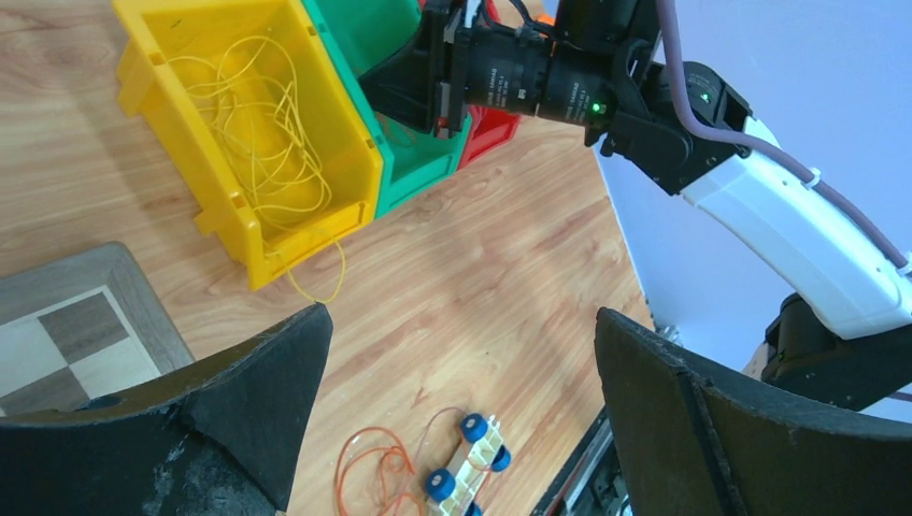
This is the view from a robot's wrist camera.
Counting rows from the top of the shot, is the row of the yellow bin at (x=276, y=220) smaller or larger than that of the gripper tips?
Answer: Smaller
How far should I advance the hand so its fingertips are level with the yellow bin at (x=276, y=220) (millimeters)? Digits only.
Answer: 177
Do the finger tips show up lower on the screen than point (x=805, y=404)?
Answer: No
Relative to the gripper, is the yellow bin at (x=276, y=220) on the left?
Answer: Yes
